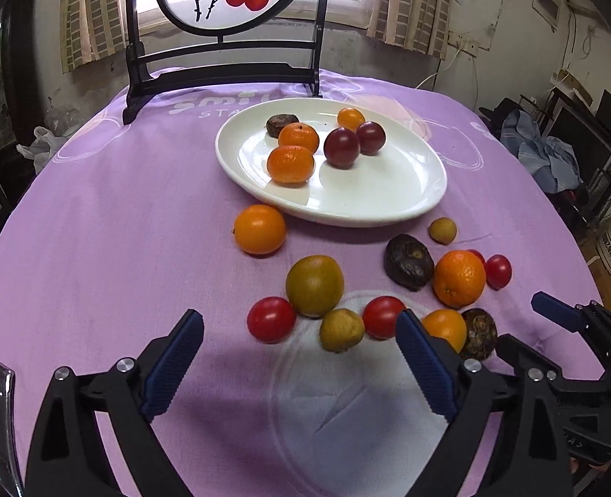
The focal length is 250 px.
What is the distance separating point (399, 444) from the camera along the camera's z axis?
118 mm

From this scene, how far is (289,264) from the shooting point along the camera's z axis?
19.3cm

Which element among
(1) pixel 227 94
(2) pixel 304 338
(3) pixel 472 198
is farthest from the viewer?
(1) pixel 227 94

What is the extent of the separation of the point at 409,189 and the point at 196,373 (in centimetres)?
26.1

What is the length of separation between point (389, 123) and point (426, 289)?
0.807 feet

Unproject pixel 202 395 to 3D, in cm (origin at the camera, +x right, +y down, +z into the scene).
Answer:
(-6.3, 9.1, 12.8)

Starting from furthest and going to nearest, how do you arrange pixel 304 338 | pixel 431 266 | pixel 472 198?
pixel 472 198, pixel 431 266, pixel 304 338

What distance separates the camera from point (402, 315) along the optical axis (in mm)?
106

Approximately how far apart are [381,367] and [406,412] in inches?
1.47

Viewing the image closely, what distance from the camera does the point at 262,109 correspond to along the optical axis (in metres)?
0.297

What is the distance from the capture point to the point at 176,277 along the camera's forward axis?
174 mm

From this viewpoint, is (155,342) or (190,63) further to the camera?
(190,63)

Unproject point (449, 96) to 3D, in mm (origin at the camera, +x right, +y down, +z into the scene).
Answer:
(712, -735, 930)

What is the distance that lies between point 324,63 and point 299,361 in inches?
43.43

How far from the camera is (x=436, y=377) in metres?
0.071

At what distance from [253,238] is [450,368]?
14.6 cm

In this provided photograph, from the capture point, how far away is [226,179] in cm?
24.2

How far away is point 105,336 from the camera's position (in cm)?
13.4

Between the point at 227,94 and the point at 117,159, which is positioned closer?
the point at 117,159

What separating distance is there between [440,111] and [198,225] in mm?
527

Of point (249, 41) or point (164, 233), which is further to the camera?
point (249, 41)

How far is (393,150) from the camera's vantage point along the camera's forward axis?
11.94 inches

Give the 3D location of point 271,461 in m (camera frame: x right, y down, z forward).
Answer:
(-0.019, 0.124, 0.108)
